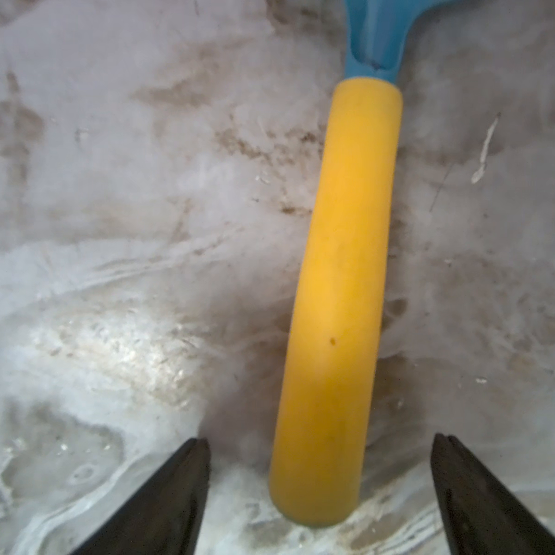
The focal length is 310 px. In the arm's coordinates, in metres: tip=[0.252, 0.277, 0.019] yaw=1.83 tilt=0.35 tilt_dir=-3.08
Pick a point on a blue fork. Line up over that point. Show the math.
Blue fork: pixel (339, 292)
Going straight down, the gripper lands at: (325, 453)
Error right in the picture ≈ 0.002 m
Error up in the picture ≈ 0.049 m
Picture right, in the arm's axes = (cos(yaw), sin(yaw)) = (cos(1.83), sin(1.83)) = (-0.256, 0.967)
Picture up, in the arm's axes = (-sin(yaw), cos(yaw)) = (-0.967, -0.256)
Move = error right × picture right + error up × picture up = 0.002 × (-0.256, 0.967) + 0.049 × (-0.967, -0.256) = (-0.048, -0.011) m
Target = tip + move = (0.252, 0.277) + (-0.048, -0.011) = (0.204, 0.266) m
Distance to move = √((-0.048)² + (-0.011)²) = 0.049 m
Lined up before the move (within 0.02 m)? 0.049 ≥ 0.02, so no
